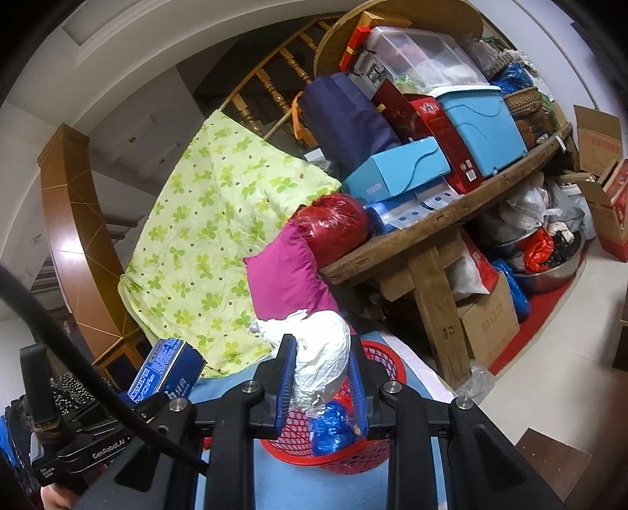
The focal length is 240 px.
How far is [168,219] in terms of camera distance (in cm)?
122.5

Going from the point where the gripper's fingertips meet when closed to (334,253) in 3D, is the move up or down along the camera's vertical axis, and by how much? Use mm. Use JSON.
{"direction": "up", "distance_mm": 92}

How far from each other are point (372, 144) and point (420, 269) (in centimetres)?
39.2

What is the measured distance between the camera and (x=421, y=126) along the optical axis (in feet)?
1.773

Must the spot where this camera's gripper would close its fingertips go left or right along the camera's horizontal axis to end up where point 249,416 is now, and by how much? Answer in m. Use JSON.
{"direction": "left", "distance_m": 0.024}

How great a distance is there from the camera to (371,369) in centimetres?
9.4

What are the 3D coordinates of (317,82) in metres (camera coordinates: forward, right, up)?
(0.567, -0.001, 0.598)

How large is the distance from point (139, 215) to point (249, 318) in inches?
149.09

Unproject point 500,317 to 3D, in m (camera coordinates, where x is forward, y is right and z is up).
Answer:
(0.713, 0.693, -0.155)

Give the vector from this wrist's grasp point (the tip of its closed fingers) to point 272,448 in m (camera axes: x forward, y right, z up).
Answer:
(0.131, -0.061, -0.193)

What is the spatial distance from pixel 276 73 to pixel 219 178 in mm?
3056

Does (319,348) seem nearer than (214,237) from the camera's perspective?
Yes

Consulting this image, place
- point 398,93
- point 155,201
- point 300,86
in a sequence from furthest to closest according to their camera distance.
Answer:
point 155,201 > point 300,86 > point 398,93

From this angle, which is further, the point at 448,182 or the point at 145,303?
the point at 145,303

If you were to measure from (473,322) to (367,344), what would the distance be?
20.85 inches

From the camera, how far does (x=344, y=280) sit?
1.691ft

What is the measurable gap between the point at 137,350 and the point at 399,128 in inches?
66.06

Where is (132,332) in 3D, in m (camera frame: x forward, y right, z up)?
(1.106, -1.113, -0.335)

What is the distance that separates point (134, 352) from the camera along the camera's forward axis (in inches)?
41.78

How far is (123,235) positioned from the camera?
3.353 metres

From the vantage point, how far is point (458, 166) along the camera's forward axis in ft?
1.801

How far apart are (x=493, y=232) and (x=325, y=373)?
3.748ft

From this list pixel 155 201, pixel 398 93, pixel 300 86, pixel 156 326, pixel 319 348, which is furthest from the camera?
pixel 155 201

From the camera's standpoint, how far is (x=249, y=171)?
0.986 m

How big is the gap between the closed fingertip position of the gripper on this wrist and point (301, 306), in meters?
0.348

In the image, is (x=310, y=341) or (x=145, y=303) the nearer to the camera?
(x=310, y=341)

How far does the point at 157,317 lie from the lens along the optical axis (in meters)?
1.178
